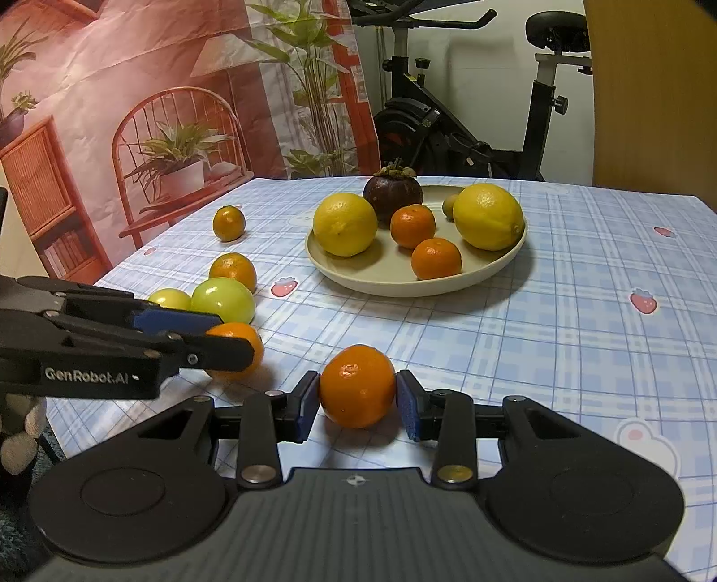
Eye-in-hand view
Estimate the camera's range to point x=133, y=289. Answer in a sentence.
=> Point x=133, y=289 is at a depth of 13.9 in.
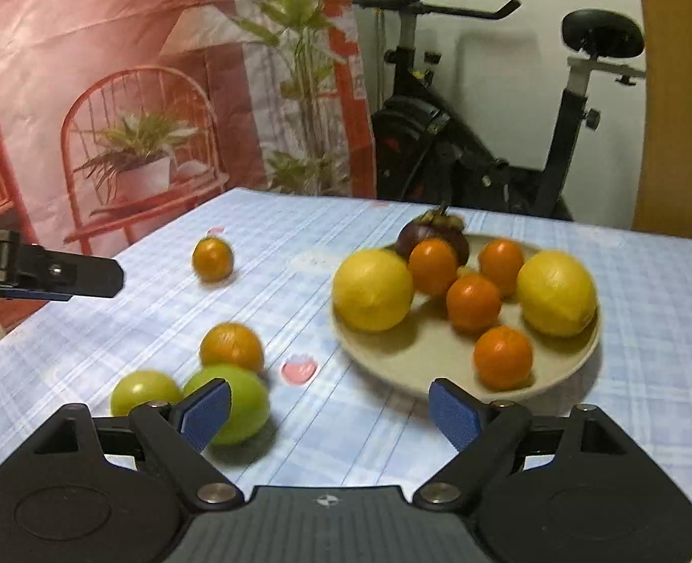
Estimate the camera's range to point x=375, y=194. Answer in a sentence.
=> Point x=375, y=194 is at a depth of 50.2 in.
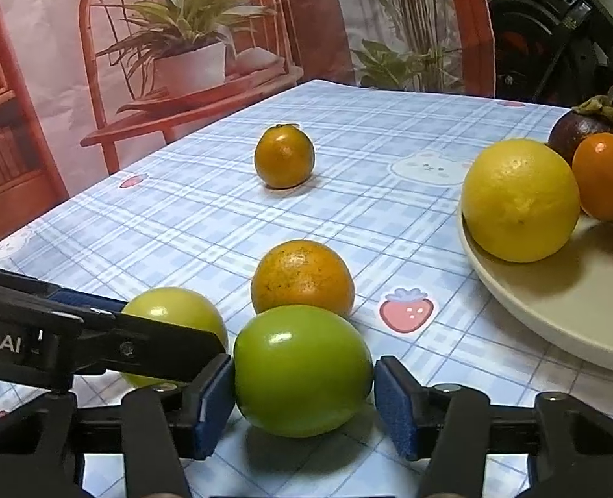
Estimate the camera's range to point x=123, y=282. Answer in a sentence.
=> Point x=123, y=282 is at a depth of 11.1 in.
